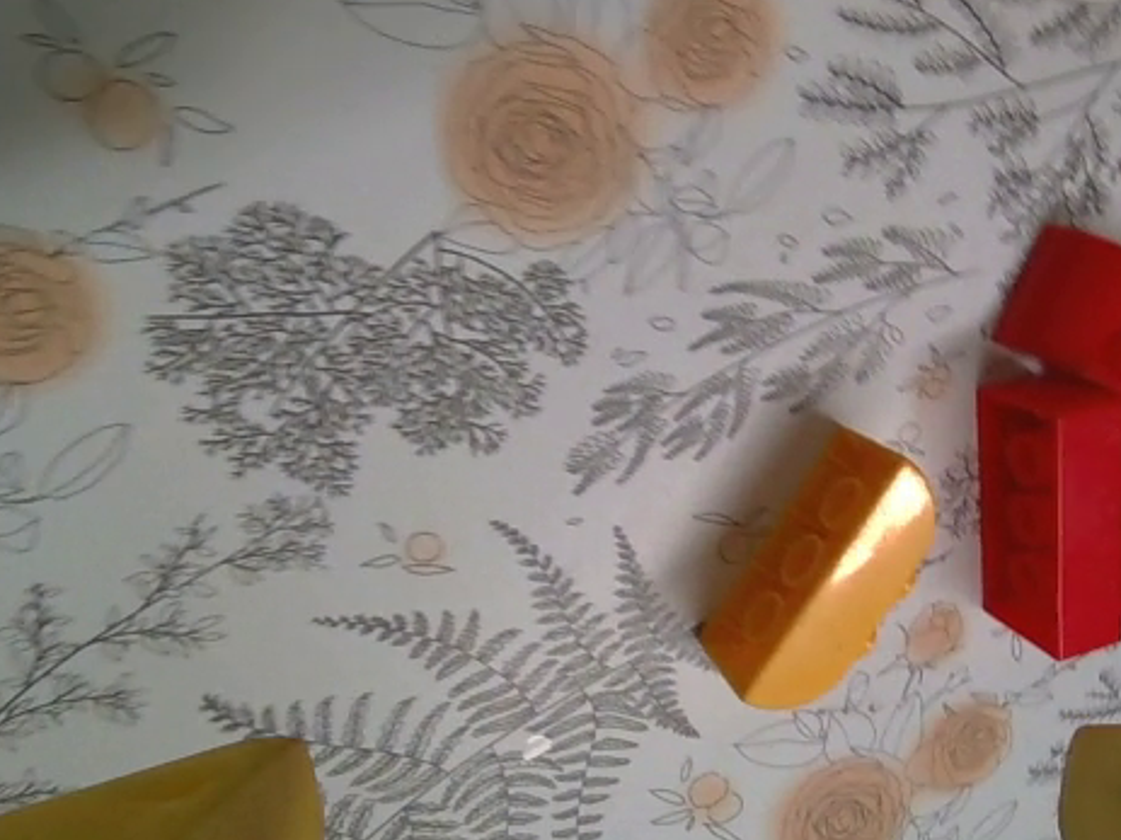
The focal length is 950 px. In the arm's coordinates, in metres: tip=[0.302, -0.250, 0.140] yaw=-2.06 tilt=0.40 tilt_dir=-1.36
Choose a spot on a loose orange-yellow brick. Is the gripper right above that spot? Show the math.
Loose orange-yellow brick: at (814, 560)
Going straight down, the gripper lands at: (514, 481)
Gap right in the picture ≈ 0.062 m
Gap up in the picture ≈ -0.018 m
Picture right, in the arm's axes = (cos(yaw), sin(yaw)) = (cos(-2.06), sin(-2.06)) = (-0.470, -0.883)
Picture up, in the arm's axes = (-sin(yaw), cos(yaw)) = (0.883, -0.470)
Move = gap right × picture right + gap up × picture up = 0.062 × (-0.470, -0.883) + (-0.018) × (0.883, -0.470) = (-0.045, -0.046) m
Target = tip + move = (0.302, -0.250) + (-0.045, -0.046) = (0.257, -0.296) m
Length of the move = √((-0.045)² + (-0.046)²) = 0.064 m
Lined up (within 0.02 m)? 0.064 ≥ 0.02, so no
